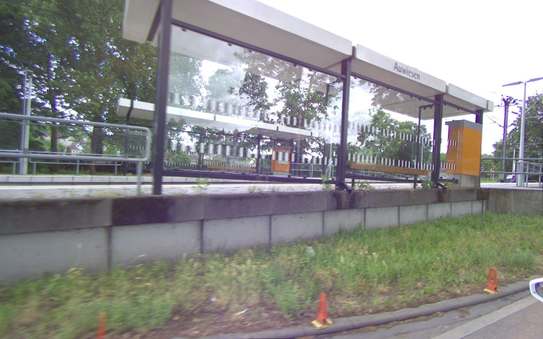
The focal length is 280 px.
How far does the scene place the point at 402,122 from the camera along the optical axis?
1920 inches

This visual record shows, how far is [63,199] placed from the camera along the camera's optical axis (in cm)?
321

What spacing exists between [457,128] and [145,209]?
8.67 meters

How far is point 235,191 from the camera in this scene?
447 centimetres

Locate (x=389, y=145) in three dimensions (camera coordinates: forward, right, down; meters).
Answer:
(45.25, 18.82, -4.04)

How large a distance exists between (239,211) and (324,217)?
1.90m

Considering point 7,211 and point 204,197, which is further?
point 204,197

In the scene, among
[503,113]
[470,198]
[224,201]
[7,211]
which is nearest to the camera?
[7,211]

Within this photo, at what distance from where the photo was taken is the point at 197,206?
4.03 meters

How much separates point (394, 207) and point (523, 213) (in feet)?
13.7

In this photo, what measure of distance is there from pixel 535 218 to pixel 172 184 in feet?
29.7

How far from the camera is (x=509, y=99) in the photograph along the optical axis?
22761mm

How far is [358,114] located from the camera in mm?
33659

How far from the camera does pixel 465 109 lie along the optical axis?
8.69 m

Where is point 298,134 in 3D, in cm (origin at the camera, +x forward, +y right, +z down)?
(1469, 131, -188)

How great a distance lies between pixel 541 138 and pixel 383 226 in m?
68.6

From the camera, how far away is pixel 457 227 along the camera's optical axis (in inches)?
246

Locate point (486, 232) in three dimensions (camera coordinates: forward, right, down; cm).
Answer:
(596, 457, 125)

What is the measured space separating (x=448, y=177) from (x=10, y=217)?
929 centimetres

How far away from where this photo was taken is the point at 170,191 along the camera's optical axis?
4495 mm

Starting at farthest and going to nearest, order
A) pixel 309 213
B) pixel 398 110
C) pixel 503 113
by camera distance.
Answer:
pixel 503 113 → pixel 398 110 → pixel 309 213

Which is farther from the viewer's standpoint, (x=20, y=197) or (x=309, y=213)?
(x=309, y=213)

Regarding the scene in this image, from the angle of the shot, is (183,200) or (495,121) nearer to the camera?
(183,200)
